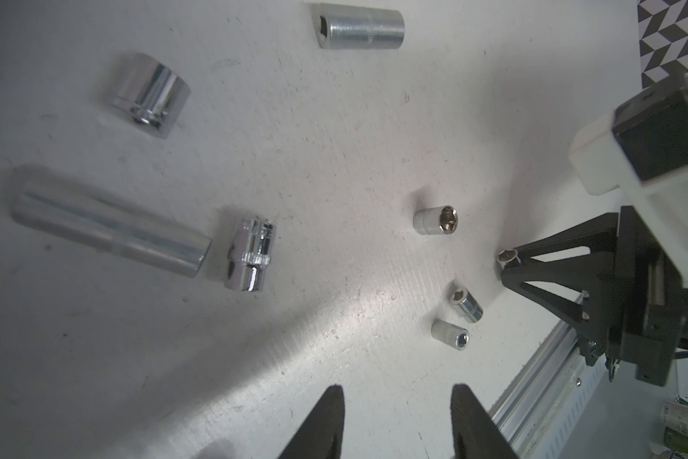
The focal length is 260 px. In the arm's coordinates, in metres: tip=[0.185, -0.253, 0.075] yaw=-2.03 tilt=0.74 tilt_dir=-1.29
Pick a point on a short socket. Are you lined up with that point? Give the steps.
Short socket: at (436, 220)
Going straight down, the gripper lands at: (324, 340)
Error right in the image ≈ 0.060 m
Error up in the image ≈ 0.062 m
Image right, in the arm's axes = (cos(yaw), sin(yaw)) = (cos(-2.03), sin(-2.03)) = (-0.443, -0.896)
Image up, in the arm's axes = (-sin(yaw), cos(yaw)) = (0.896, -0.443)
Move = error right × image right + error up × image up = 0.060 × (-0.443, -0.896) + 0.062 × (0.896, -0.443) = (0.029, -0.081) m
Target = tip + move = (0.185, -0.253) + (0.029, -0.081) = (0.214, -0.334) m
Length of the move = √(0.029² + (-0.081)²) = 0.086 m
Lined up (within 0.02 m)? 0.086 ≥ 0.02, so no
